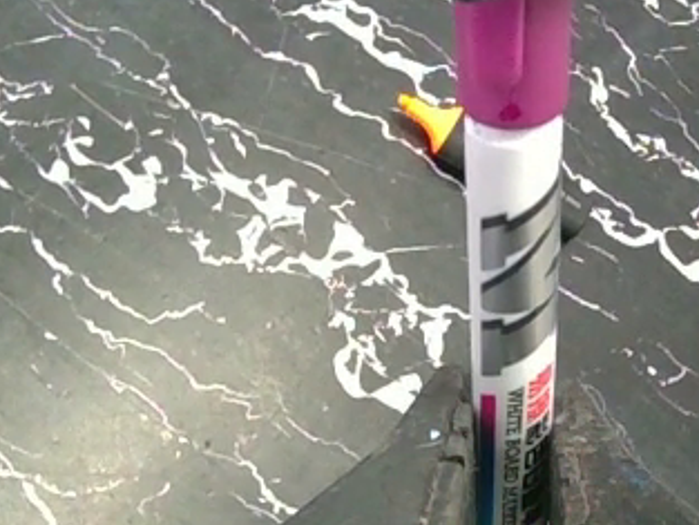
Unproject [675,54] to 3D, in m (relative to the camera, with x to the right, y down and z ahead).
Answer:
(0.175, -0.112, 0.499)

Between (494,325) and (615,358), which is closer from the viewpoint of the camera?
(494,325)

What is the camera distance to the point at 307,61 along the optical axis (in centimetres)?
44.1

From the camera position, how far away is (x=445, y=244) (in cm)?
41.7

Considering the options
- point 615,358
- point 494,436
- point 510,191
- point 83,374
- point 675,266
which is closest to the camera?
point 510,191

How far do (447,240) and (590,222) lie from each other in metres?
0.073

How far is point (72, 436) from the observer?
0.353m

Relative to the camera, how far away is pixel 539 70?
8.8 centimetres

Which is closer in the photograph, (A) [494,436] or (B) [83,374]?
(A) [494,436]

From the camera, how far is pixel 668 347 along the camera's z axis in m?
0.422

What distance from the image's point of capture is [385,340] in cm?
39.3

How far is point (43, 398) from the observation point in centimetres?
35.6

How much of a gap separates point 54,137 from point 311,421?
0.148 meters

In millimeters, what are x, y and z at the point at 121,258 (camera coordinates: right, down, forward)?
(-83, -1, 384)

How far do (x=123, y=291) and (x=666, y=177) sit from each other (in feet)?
0.845

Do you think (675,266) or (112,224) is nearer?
(112,224)

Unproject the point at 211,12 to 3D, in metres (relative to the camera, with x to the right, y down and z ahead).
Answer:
(-0.058, -0.109, 0.439)

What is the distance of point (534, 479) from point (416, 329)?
275 mm

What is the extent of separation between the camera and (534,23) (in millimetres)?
84

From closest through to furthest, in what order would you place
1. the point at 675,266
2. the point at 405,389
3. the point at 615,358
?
the point at 405,389 → the point at 615,358 → the point at 675,266

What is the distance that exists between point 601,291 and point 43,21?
10.23 inches

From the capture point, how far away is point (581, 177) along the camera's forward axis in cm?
44.9

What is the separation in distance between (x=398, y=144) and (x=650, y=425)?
0.546ft
